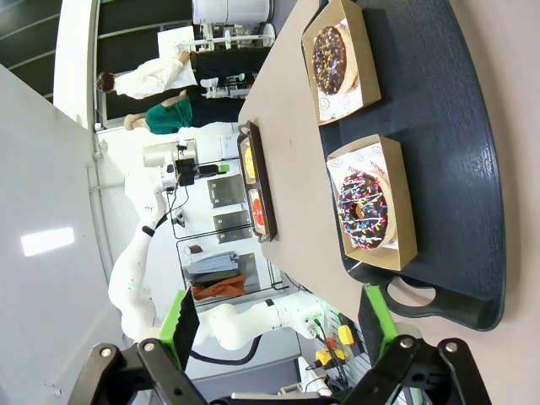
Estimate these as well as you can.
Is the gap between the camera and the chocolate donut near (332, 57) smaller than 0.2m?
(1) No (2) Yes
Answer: 1
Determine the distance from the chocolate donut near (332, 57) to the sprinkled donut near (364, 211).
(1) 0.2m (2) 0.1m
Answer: 1
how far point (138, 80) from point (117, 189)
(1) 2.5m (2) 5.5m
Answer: 1
